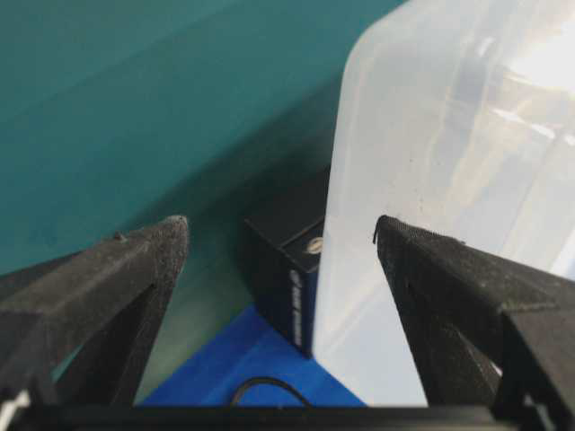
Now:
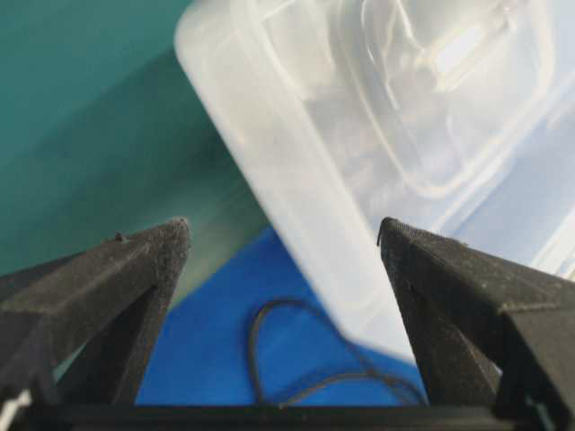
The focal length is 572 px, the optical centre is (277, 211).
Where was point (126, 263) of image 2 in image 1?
on the gripper
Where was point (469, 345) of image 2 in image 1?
on the gripper
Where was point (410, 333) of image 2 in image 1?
on the gripper
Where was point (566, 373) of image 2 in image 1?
on the gripper
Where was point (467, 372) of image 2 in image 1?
on the gripper
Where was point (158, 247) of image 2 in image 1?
on the gripper
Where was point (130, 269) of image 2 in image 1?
on the gripper
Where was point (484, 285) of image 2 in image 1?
on the gripper
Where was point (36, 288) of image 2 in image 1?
on the gripper
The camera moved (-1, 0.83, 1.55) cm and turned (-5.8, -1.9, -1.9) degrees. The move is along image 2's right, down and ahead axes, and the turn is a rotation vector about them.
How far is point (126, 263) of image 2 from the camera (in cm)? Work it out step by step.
Same point in image 1: it moves with the camera, so can't triangulate
Depth by eye ≈ 12.0 cm
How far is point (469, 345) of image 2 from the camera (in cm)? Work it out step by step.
Same point in image 1: it moves with the camera, so can't triangulate
Depth by eye ≈ 12.9 cm
